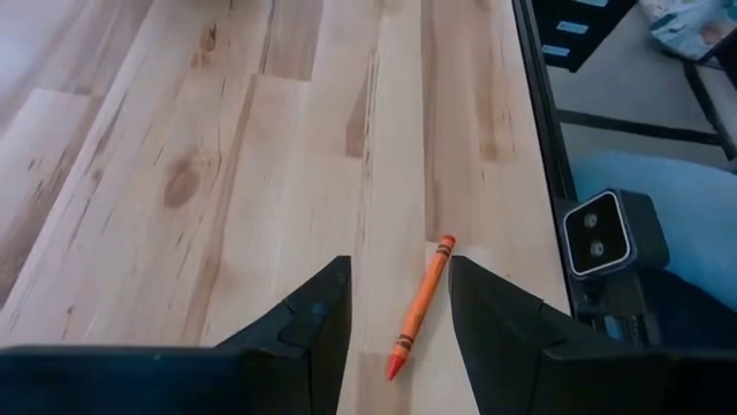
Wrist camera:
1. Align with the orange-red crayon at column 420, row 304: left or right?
right
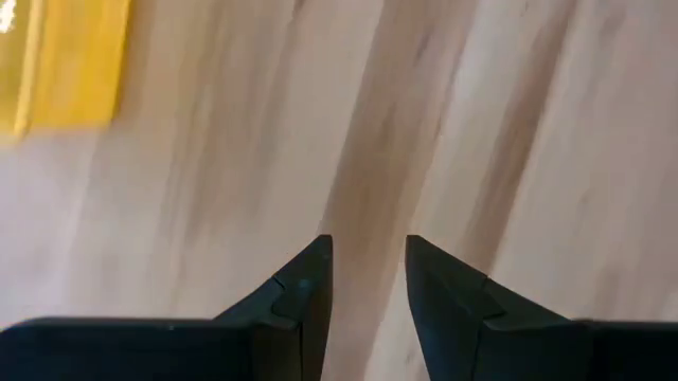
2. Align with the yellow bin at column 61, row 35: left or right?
left
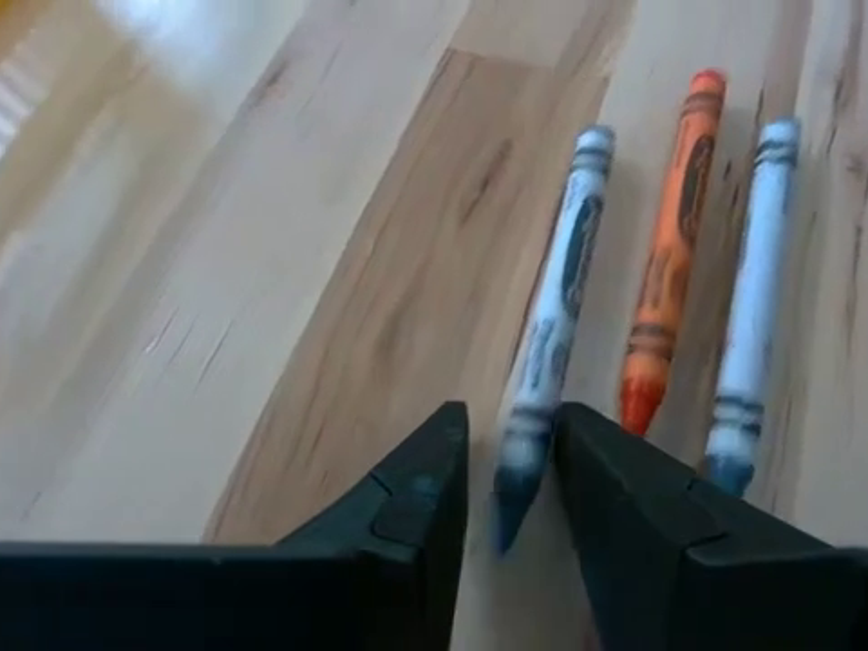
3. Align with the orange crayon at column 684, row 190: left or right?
right
